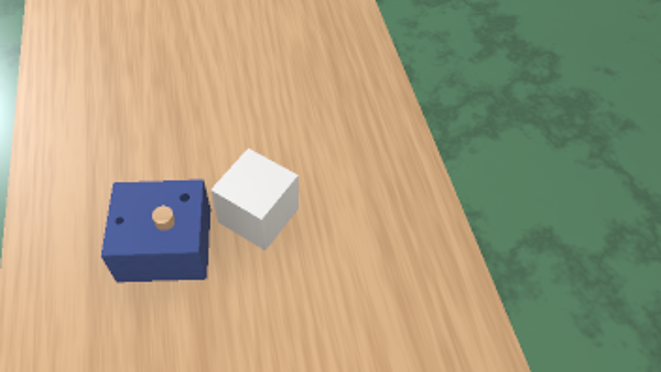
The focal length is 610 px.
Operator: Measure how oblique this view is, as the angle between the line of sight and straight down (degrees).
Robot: 34 deg
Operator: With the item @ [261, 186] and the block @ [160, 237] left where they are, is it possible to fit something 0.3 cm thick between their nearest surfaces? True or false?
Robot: true
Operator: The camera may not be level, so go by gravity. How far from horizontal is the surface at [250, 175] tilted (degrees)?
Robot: 0 deg
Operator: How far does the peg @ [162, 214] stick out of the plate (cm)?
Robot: 0.9 cm
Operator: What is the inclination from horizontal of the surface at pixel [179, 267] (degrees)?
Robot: 90 deg
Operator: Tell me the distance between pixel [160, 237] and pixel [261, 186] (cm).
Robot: 7.7 cm
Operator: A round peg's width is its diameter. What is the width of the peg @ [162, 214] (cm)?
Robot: 1.4 cm
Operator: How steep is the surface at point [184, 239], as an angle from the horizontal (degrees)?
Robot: 0 deg
